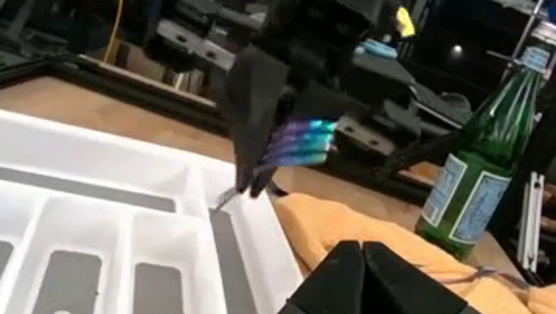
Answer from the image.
depth from camera for the point at (278,123)
Report lengths in centimeters. Round it.
roughly 32 centimeters
Q: distance between the point at (309,240) and the point at (278,123)? Report lengths in centimeters. Round it.
roughly 20 centimeters
Estimate how far from the lens the point at (232,44) is. Report lengths in centimeters. Round it.
roughly 32 centimeters
So how far away from us is the point at (148,221) in this picture? Report lengths in centimeters. Round it.
roughly 40 centimeters
Which is closer to the camera if you compare the point at (410,97) and the point at (309,240)?
the point at (309,240)
How far back from the lens is the point at (257,55)? Report lengths in centimeters. Round it.
roughly 30 centimeters
